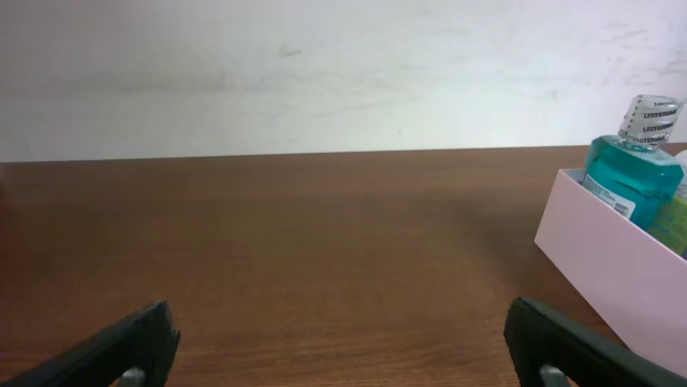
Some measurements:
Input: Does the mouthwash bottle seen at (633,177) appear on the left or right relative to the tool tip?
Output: right
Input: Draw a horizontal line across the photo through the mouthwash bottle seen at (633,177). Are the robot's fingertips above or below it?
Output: below
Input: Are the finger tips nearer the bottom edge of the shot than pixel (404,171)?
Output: yep
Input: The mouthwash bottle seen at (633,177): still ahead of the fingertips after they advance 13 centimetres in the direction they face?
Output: yep
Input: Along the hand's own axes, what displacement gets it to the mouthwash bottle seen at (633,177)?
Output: right 24.0 centimetres, down 4.1 centimetres and forward 19.2 centimetres
